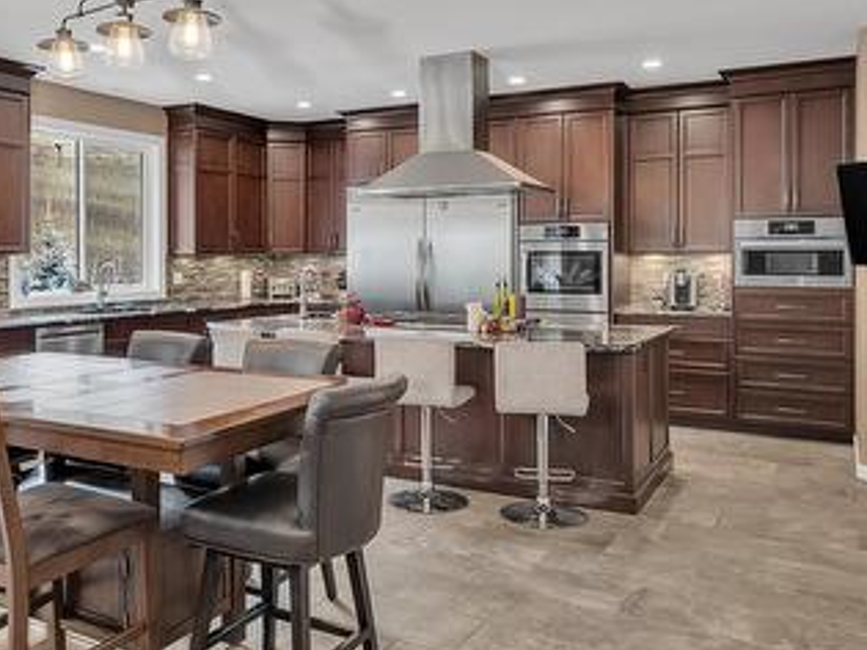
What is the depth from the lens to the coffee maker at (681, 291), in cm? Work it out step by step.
Edge pixels: (681, 266), (681, 312)
Physical span parallel to the image plane ≈ 37.8 cm
Span in pixels = 312 - 266 = 46 px
Focal length ≈ 800 px
Depth = focal length * physical span / span in pixels = 800 * 37.8 / 46 = 657.4 cm
